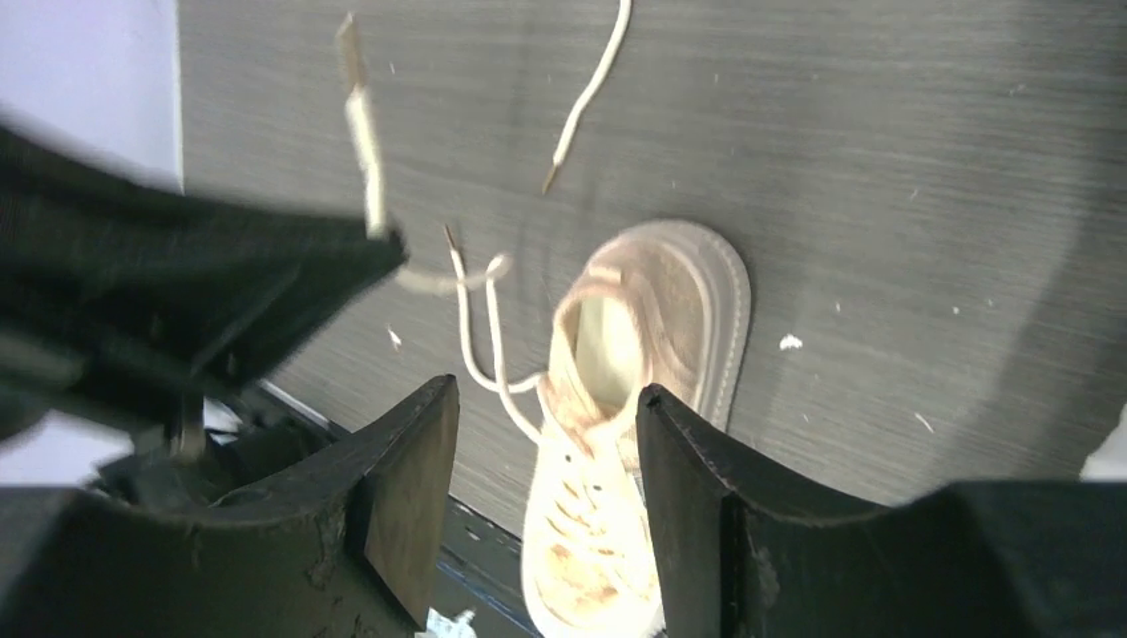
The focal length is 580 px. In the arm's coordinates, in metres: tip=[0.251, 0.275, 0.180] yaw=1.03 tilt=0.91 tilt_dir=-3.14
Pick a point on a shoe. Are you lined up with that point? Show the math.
Shoe: at (651, 322)
Where the gripper would land if lowered vertically: (697, 337)
Error right in the image ≈ -0.011 m
Error up in the image ≈ 0.009 m
Image right, in the arm's axes = (cos(yaw), sin(yaw)) = (cos(1.03), sin(1.03)) = (0.515, 0.857)
Image up, in the arm's axes = (-sin(yaw), cos(yaw)) = (-0.857, 0.515)
Move = error right · image right + error up · image up = -0.011 · (0.515, 0.857) + 0.009 · (-0.857, 0.515) = (-0.013, -0.005) m
Target = tip + move = (0.251, 0.275) + (-0.013, -0.005) = (0.238, 0.270) m
Distance to move = √((-0.013)² + (-0.005)²) = 0.014 m
Lined up (within 0.02 m)? 0.014 < 0.02, so yes
